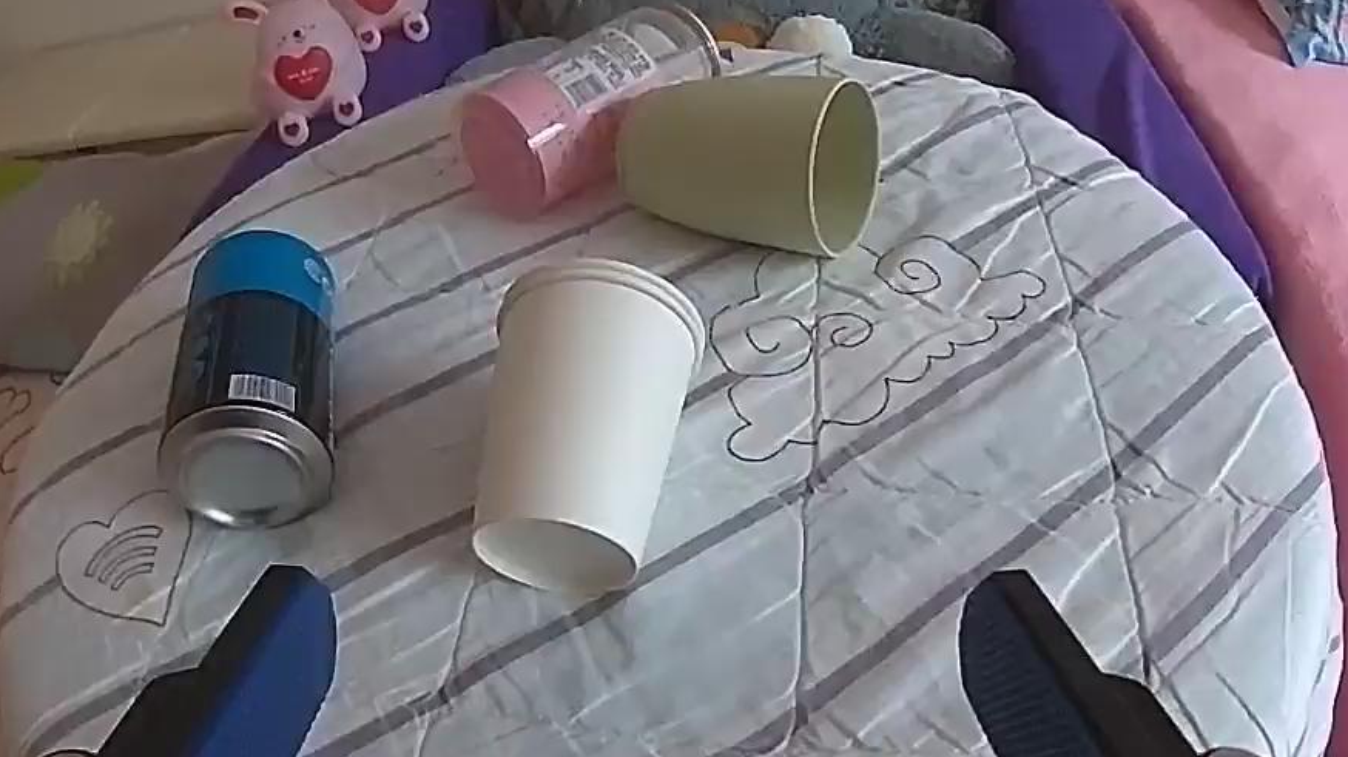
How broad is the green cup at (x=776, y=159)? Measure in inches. about 2.8 in
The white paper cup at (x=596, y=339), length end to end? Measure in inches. about 4.4 in
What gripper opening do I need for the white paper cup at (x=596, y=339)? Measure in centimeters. about 6.1 cm
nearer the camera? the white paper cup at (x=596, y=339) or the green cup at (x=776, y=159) the white paper cup
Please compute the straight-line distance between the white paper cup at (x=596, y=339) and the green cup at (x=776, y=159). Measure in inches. about 5.0 in
